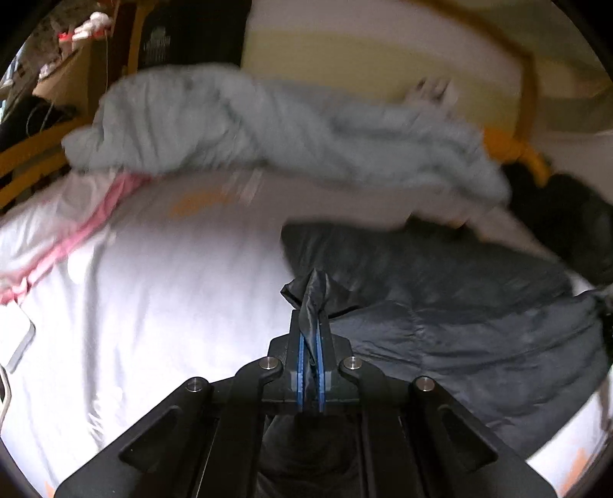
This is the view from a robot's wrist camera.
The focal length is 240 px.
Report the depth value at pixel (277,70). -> 72.7cm
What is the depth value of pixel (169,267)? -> 27.0cm
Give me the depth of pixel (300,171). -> 54.8cm
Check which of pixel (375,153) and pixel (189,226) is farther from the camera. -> pixel (375,153)
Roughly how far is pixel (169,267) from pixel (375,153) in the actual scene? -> 54.7cm
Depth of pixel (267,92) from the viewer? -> 47.6cm
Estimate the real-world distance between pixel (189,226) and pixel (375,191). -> 42.5cm
